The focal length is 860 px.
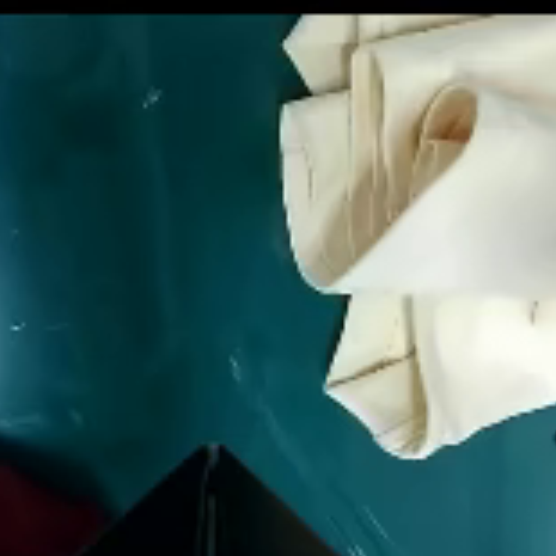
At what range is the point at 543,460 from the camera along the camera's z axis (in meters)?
0.402

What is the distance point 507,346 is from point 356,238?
0.302ft

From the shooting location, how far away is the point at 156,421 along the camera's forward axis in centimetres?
33.5

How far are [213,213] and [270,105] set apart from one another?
4.3cm

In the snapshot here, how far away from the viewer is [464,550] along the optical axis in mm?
408

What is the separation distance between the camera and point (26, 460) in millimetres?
325

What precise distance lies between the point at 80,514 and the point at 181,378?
7.0 centimetres

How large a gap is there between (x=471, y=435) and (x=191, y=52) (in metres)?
0.208

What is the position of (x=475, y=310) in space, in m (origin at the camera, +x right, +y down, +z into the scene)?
(0.079, 0.013, 0.355)

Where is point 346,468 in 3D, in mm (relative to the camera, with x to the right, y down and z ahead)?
(29, 82, 370)

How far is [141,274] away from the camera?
0.312m

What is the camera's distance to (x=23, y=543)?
323mm

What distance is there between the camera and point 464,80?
0.308m

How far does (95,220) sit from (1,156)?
3.8cm

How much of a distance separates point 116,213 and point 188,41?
0.063m

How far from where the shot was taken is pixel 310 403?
354mm

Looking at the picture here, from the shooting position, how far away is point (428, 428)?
37.1 cm

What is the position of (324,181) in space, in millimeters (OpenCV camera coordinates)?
(16, -35, 313)
